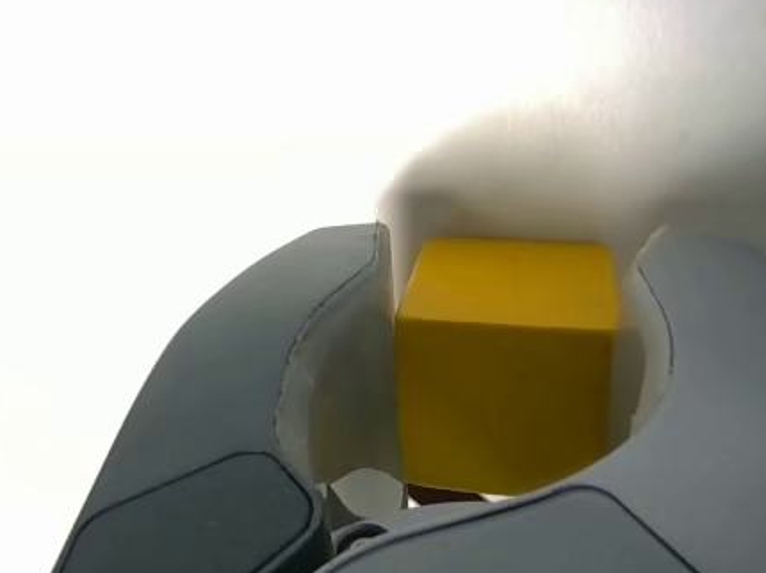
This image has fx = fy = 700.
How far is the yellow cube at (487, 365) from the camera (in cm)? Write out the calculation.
True size ≈ 3.8 cm
Endpoints: (396, 362), (611, 370)
Size in pixels = √((611 − 396)² + (370 − 362)²) = 215 px
Distance = focal length × true size / size in pixels = 700 × 3.8 / 215 = 12.4 cm
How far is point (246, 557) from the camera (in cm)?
6.8
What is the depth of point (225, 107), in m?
0.156
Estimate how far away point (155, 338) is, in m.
0.195
